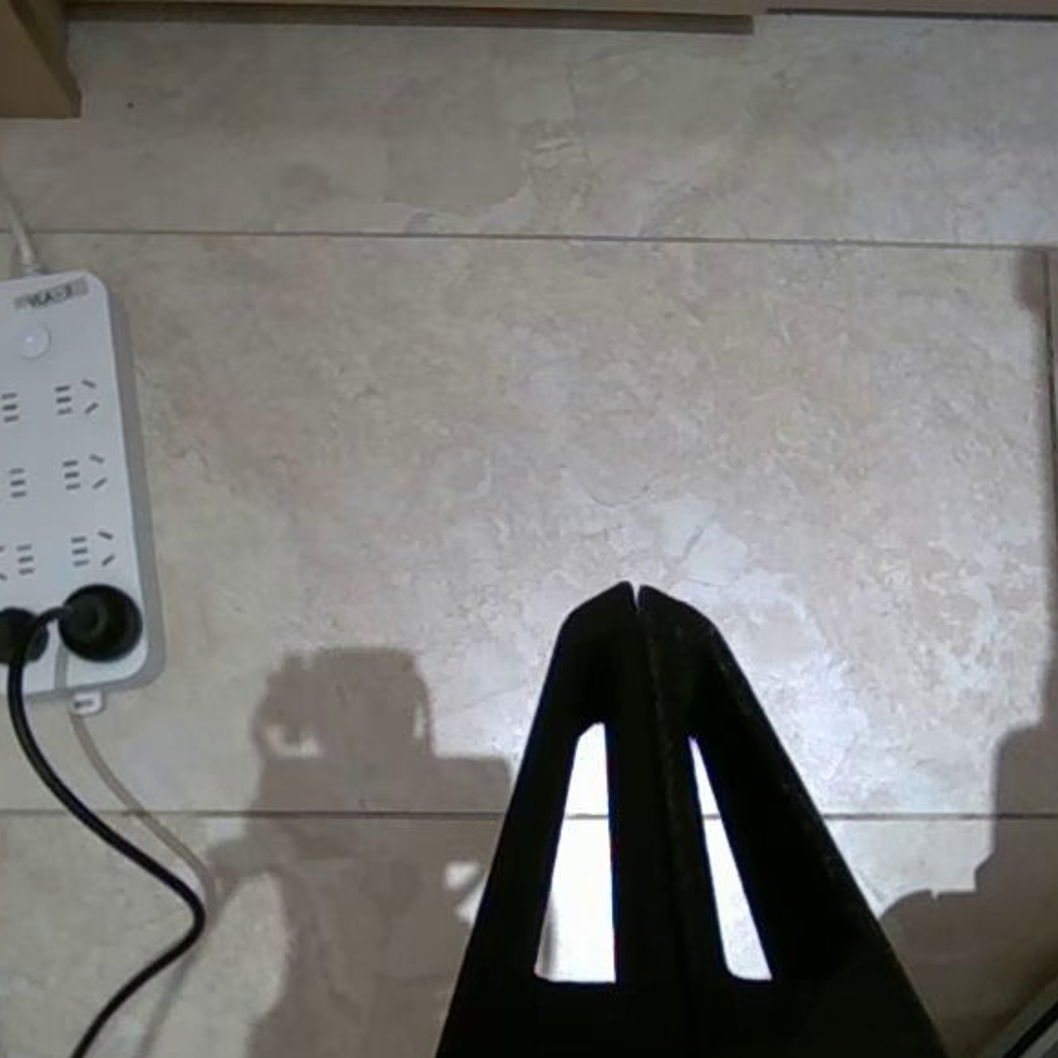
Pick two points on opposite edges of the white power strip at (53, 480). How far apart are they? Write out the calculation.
Real size: about 22.6 cm
Edge pixels: (32, 278), (76, 692)
Size in pixels = sqrt((76 - 32)^2 + (692 - 278)^2) = 416 px
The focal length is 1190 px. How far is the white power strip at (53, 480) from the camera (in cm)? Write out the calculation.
Depth = focal length * real size / size in pixels = 1190 * 22.6 / 416 = 64.6 cm
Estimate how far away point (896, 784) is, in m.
0.658
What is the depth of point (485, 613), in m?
0.662
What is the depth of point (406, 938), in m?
0.643
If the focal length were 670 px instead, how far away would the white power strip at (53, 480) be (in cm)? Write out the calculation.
Depth = focal length * real size / size in pixels = 670 * 22.6 / 416 = 36.4 cm
